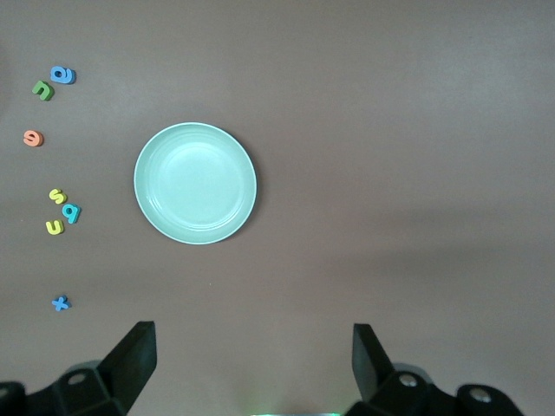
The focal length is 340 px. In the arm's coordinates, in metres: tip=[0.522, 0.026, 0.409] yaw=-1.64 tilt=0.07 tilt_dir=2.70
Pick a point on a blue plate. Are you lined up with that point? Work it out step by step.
Blue plate: pixel (195, 178)
Going straight down, the gripper lands at: (276, 201)
Error right in the picture ≈ -0.135 m
Error up in the picture ≈ 0.041 m
Picture right, in the arm's axes = (cos(yaw), sin(yaw)) = (cos(-1.64), sin(-1.64)) = (-0.069, -0.998)
Picture up, in the arm's axes = (-sin(yaw), cos(yaw)) = (0.998, -0.069)
Move = error right × picture right + error up × picture up = -0.135 × (-0.069, -0.998) + 0.041 × (0.998, -0.069) = (0.050, 0.132) m
Goal = tip + move = (0.522, 0.026) + (0.050, 0.132) = (0.572, 0.158) m
Length of the move = √(0.050² + 0.132²) = 0.141 m
Lined up (within 0.02 m)? 0.141 ≥ 0.02, so no
